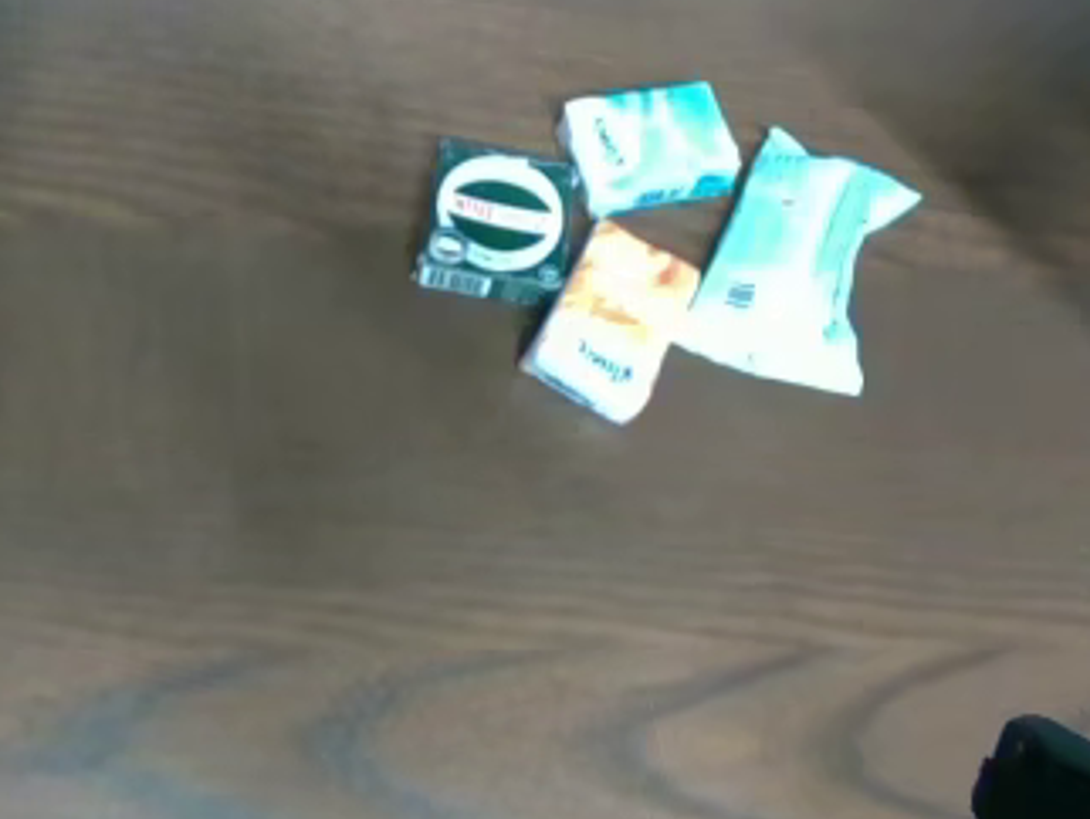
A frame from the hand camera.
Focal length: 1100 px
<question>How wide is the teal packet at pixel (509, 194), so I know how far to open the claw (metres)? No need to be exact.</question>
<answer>That'd be about 0.06 metres.</answer>
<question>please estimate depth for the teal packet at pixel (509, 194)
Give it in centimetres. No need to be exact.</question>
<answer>Close to 48 centimetres.</answer>
